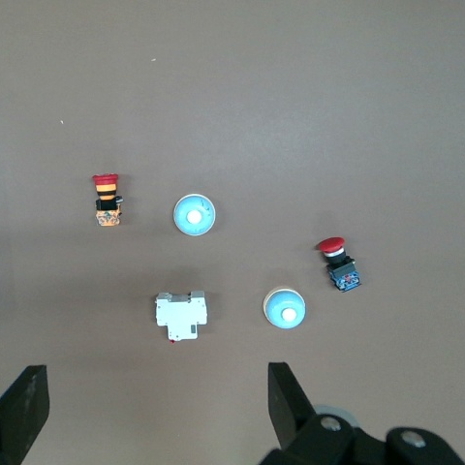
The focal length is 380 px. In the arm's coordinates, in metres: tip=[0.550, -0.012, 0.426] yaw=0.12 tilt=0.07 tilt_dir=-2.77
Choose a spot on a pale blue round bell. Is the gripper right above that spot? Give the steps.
Pale blue round bell: at (194, 212)
Going straight down, the gripper lands at: (190, 235)
Offset right in the picture ≈ 0.007 m
Offset up in the picture ≈ 0.039 m
Picture right, in the arm's axes = (cos(yaw), sin(yaw)) = (cos(0.12), sin(0.12)) = (0.993, 0.120)
Picture up, in the arm's axes = (-sin(yaw), cos(yaw)) = (-0.120, 0.993)
Move = offset right × picture right + offset up × picture up = 0.007 × (0.993, 0.120) + 0.039 × (-0.120, 0.993) = (0.002, 0.040) m
Target = tip + move = (0.550, -0.012) + (0.002, 0.040) = (0.552, 0.028) m
Distance to move = √(0.002² + 0.040²) = 0.040 m
Lined up (within 0.02 m)? 0.040 ≥ 0.02, so no
